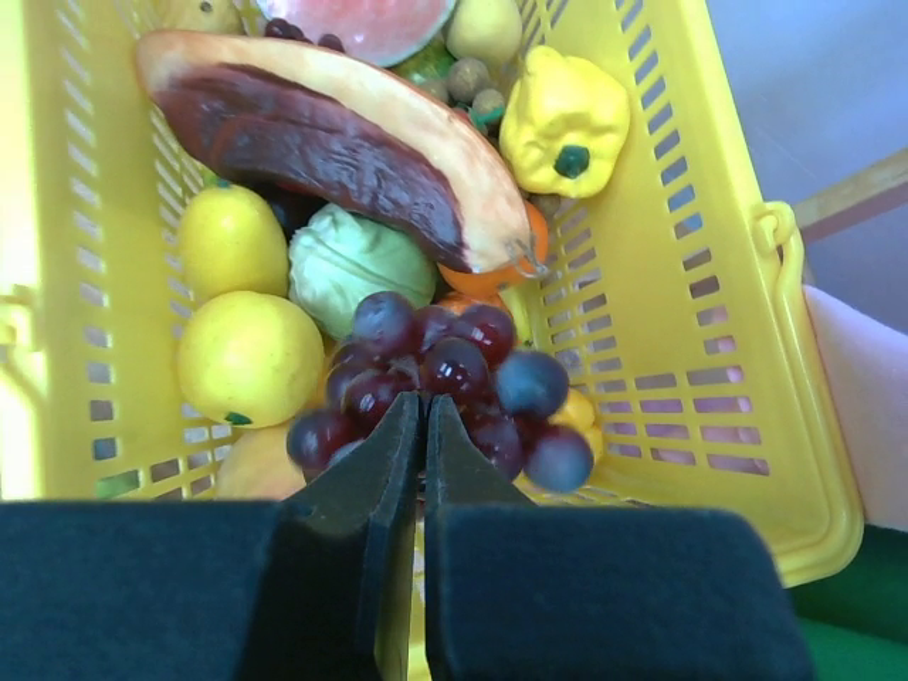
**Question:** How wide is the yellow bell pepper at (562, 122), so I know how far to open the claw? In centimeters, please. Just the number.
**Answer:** 7.2

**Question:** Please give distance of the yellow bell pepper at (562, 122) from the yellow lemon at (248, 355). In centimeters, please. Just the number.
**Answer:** 21.2

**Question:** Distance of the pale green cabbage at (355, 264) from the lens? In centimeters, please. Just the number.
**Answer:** 33.1

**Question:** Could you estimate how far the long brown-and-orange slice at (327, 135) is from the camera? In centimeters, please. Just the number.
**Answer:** 31.4

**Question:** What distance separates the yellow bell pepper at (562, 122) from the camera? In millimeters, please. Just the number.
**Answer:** 305

